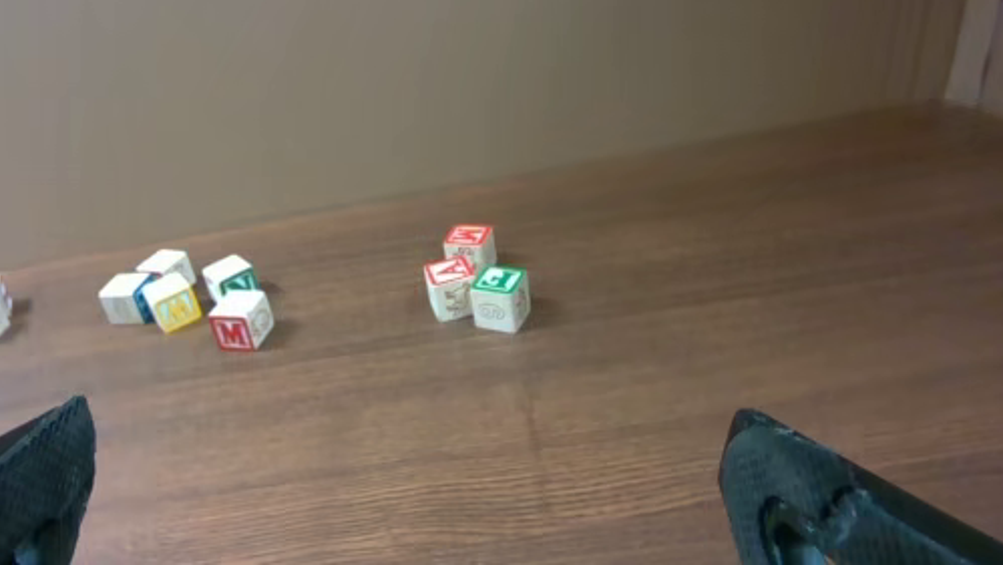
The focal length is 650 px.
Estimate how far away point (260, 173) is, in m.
0.632
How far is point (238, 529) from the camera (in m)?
0.318
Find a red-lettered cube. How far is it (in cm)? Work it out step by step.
Pixel: (469, 240)
Opposite edges: (445, 248), (495, 248)
Span in pixels = 495 - 445 = 50 px
Physical span ~ 3.7 cm
Distance from the camera = focal length * physical span / span in pixels = 650 * 3.7 / 50 = 48.1 cm
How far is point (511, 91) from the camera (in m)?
0.614
